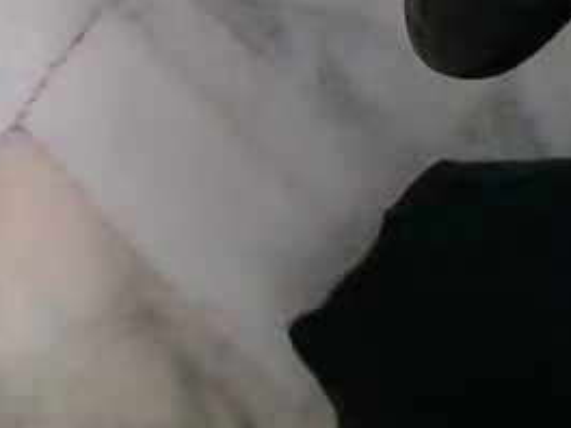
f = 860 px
**How long would a straight line from the surface at (31, 72) to the marble floor at (29, 297) be? (Unit: mm)**
168

**What's the distance to the surface at (55, 72) from the camera position? (Unit: mm)**
601

**how far the surface at (91, 379) from the surface at (193, 130)
(Unit: mm)**
204

